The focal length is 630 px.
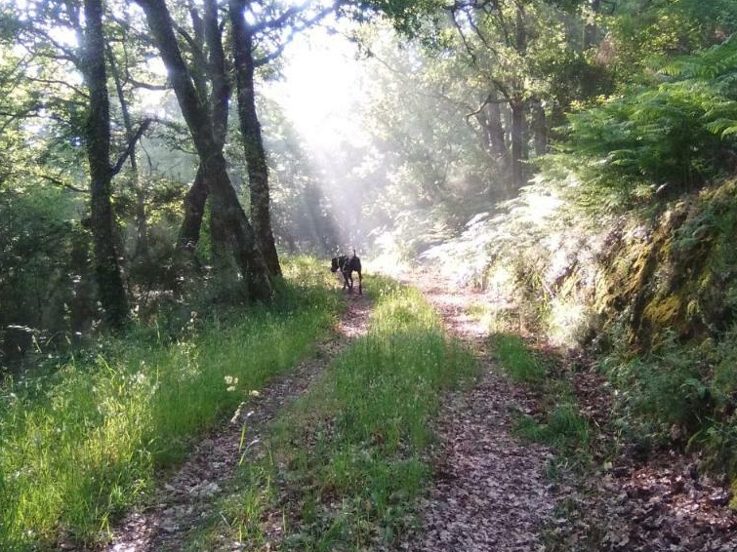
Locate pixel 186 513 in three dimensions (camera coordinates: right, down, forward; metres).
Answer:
(-1.49, 1.96, 5.29)

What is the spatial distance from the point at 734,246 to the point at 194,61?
652 inches

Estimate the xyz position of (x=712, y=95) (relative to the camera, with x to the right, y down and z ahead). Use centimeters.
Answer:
(442, -233, 782)

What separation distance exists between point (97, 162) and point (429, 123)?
32.3 metres

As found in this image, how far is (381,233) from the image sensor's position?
45887 millimetres

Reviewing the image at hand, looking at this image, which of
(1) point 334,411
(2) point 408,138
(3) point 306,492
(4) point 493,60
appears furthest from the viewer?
(2) point 408,138

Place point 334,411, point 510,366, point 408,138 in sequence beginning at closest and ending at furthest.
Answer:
point 334,411 < point 510,366 < point 408,138

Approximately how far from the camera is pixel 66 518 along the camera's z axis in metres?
4.94

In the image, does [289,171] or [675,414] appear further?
[289,171]

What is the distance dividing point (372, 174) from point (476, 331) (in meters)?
40.6

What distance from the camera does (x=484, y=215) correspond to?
24669mm

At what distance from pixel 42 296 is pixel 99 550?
12338mm

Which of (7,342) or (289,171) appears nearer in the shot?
(7,342)

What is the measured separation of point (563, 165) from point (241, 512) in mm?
9137

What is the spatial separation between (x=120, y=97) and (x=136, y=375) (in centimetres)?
1507

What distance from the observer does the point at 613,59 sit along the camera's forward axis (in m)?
15.8

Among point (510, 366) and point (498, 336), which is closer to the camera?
point (510, 366)

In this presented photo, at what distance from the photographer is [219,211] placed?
1319 centimetres

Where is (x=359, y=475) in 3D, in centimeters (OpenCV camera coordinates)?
(-7, 177, 560)

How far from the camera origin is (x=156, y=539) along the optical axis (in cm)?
490

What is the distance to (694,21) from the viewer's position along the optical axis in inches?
513

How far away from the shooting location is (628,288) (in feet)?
28.1

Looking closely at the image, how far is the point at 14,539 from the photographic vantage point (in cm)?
441
